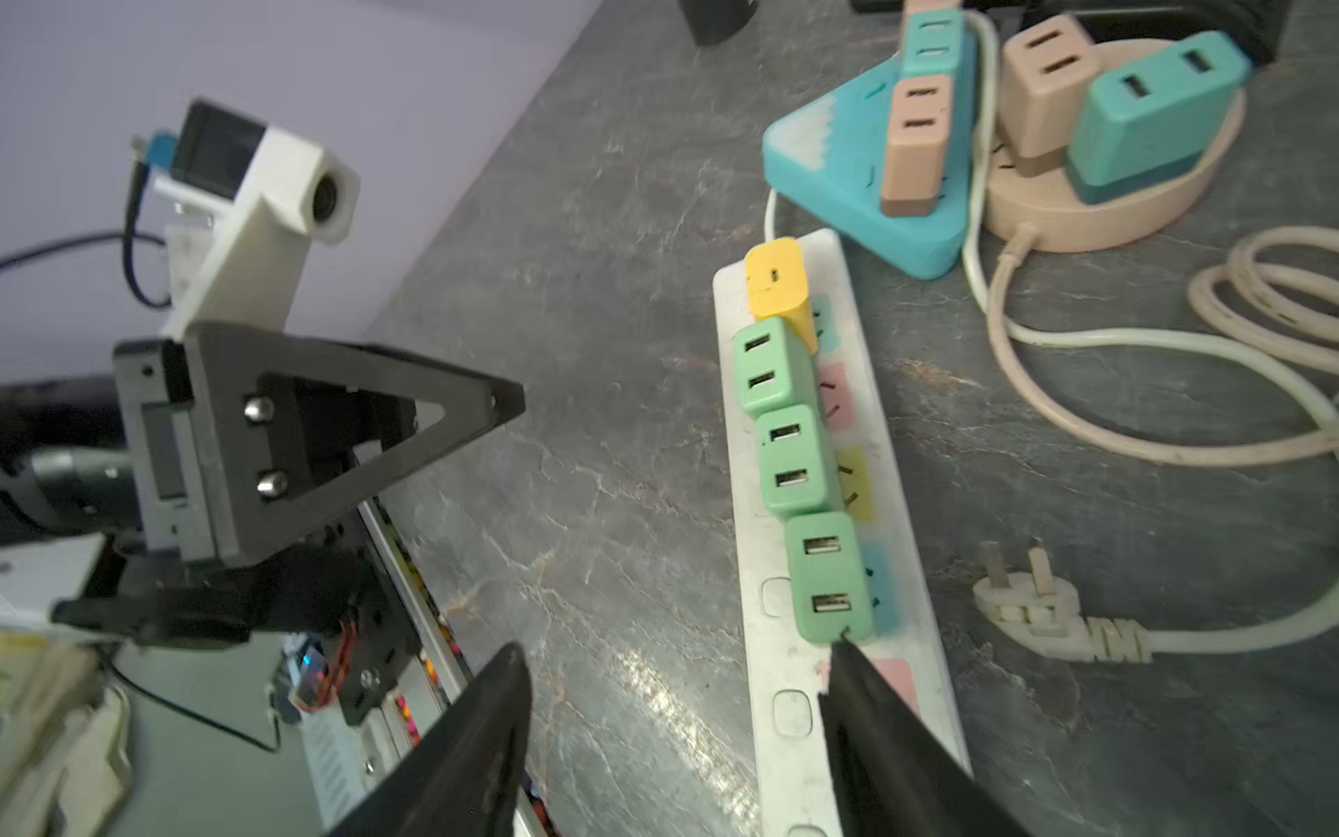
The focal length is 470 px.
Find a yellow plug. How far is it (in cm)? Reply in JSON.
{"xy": [774, 263], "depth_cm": 22.8}
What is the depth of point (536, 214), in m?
0.486
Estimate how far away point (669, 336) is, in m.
0.338
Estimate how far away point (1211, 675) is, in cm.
16.5
